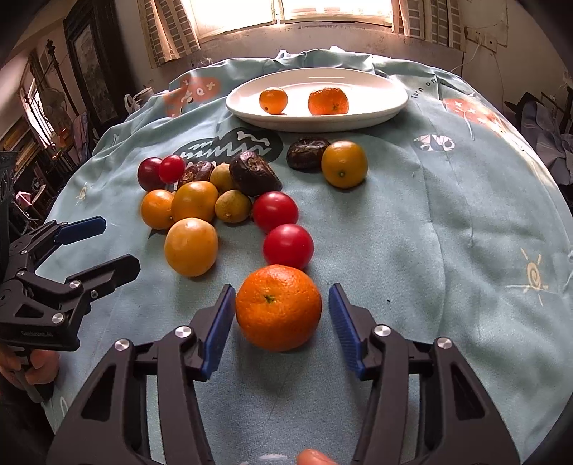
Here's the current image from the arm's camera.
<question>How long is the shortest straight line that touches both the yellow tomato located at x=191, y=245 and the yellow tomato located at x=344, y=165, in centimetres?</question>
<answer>~8.8 cm</answer>
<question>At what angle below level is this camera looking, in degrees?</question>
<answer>~54°</answer>
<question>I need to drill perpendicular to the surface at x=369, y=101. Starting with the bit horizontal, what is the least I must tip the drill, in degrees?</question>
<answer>~86°</answer>
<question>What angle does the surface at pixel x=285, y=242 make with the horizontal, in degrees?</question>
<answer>~16°</answer>
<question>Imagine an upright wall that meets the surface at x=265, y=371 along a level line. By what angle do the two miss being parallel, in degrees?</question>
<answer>~90°</answer>
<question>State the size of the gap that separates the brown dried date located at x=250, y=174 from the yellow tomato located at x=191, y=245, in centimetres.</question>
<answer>~3.5 cm</answer>
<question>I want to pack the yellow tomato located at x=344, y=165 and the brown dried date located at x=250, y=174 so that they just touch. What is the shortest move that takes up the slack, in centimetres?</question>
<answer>~3.3 cm</answer>
